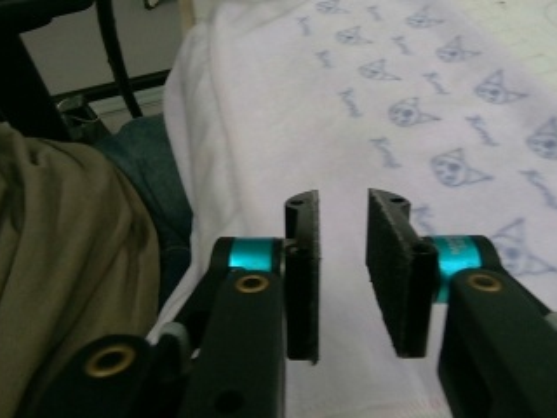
Input: What's the range from the camera to the spot at column 209, row 114? Roughly is fine.
Output: It's roughly 27 centimeters from the lens.
Input: What's the range from the camera to the spot at column 164, row 289? Roughly is fine.
Output: It's roughly 32 centimeters from the lens.
Input: What's the range from the camera to the spot at column 411, row 384? Roughly is fine.
Output: It's roughly 15 centimeters from the lens.
Input: What's the range from the camera to the spot at column 44, row 107? Roughly is fine.
Output: It's roughly 48 centimeters from the lens.
Input: What's the range from the camera to the spot at column 54, row 309? Roughly is fine.
Output: It's roughly 25 centimeters from the lens.
Input: What's the range from the camera to the spot at column 91, row 242? Roughly is fine.
Output: It's roughly 29 centimeters from the lens.
Input: Checking: how far is the spot at column 289, row 63 from my camera right now? Roughly is fine.
Output: It's 30 centimeters away.
Input: Straight-line distance, the spot at column 411, row 384 to the spot at column 164, row 289? Roughly is fine.
Output: I'd say 23 centimeters.
